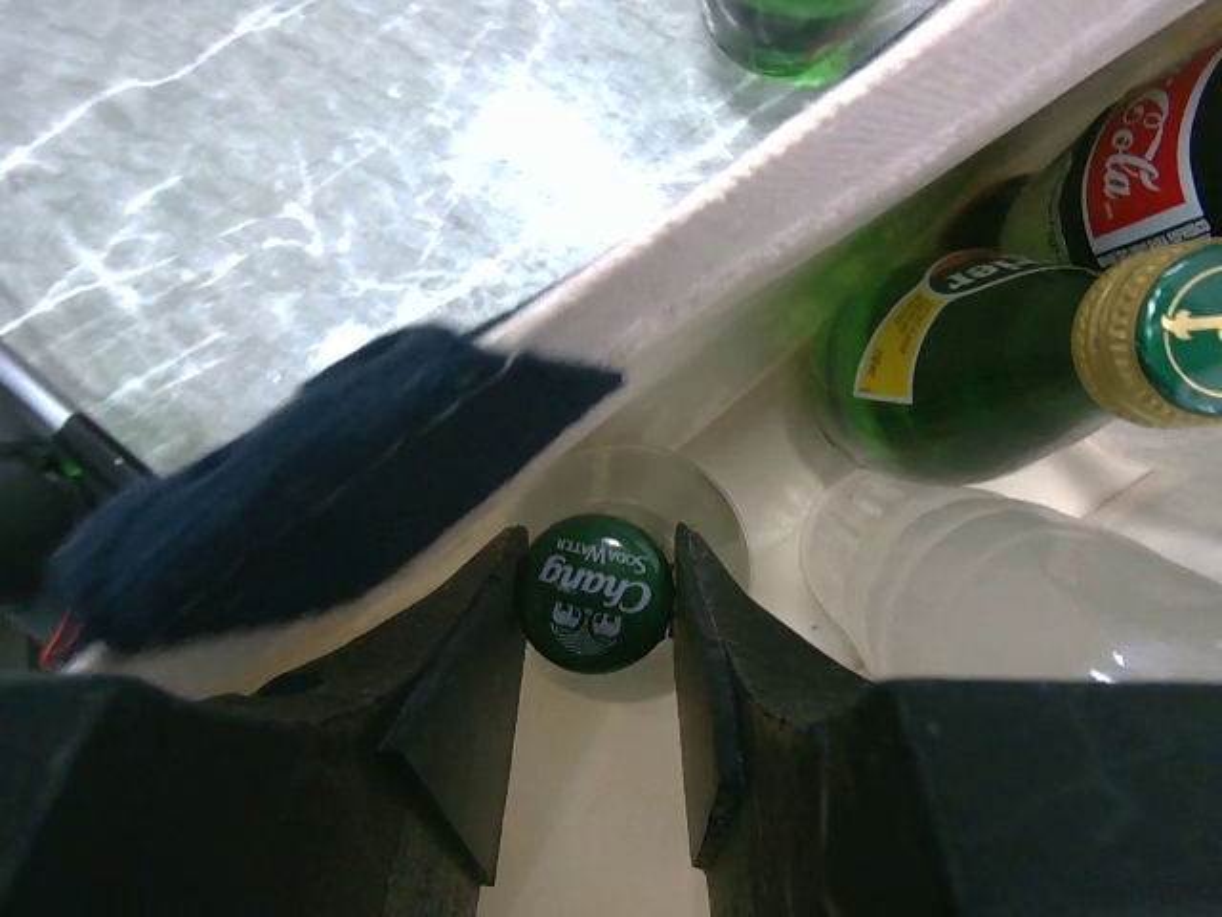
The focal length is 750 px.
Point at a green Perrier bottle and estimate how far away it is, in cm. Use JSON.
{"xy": [986, 362], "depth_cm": 15.4}
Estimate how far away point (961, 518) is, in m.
0.18
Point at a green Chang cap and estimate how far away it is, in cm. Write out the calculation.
Position in the image: (621, 564)
Opposite edges: (518, 593), (673, 593)
Apparent size = 673 − 518 = 155 px
Real size ≈ 2.3 cm
Depth = focal length × real size / apparent size = 750 × 2.3 / 155 = 11.1 cm
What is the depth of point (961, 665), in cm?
14.9
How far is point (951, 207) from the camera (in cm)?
27.1
